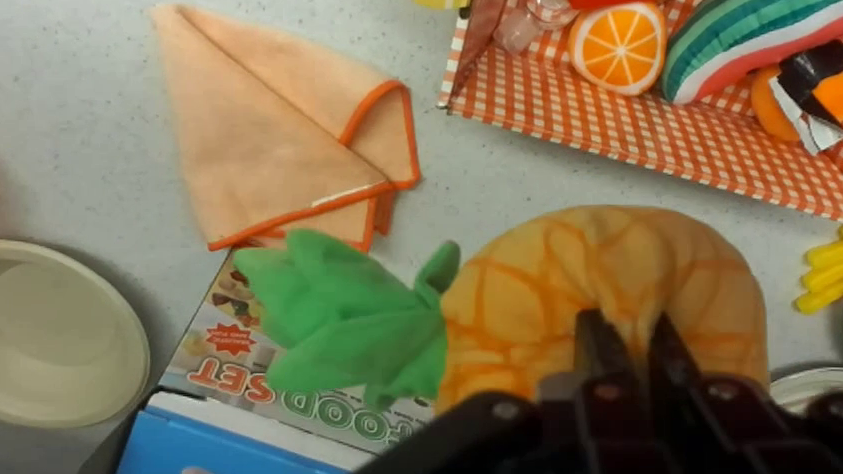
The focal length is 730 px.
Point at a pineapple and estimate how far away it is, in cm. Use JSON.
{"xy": [519, 298], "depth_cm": 17.2}
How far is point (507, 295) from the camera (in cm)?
17.4
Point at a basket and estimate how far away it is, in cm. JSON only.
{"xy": [659, 162], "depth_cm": 38.6}
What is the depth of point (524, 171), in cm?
48.9
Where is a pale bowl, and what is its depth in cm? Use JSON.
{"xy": [29, 333], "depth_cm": 53.1}
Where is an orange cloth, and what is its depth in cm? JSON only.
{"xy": [270, 128], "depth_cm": 44.2}
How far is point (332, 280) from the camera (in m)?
0.206
